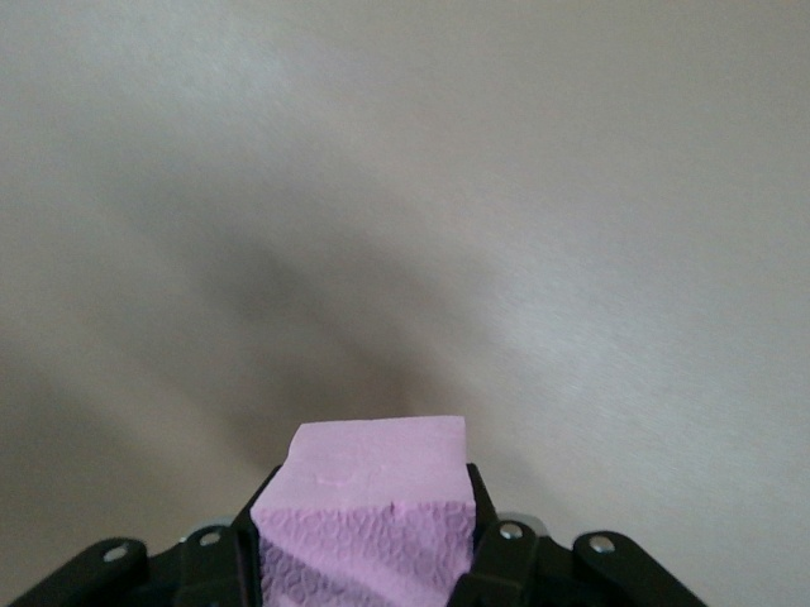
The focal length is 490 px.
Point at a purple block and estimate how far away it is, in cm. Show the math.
Position in the image: (363, 519)
Endpoints: (251, 511), (473, 511)
Apparent size = 473 - 251 = 222 px
True size ~ 5.6 cm
Depth = focal length * true size / apparent size = 490 * 5.6 / 222 = 12.4 cm
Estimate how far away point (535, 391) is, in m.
0.229
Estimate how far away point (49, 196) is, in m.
0.244
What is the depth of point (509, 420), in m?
0.230
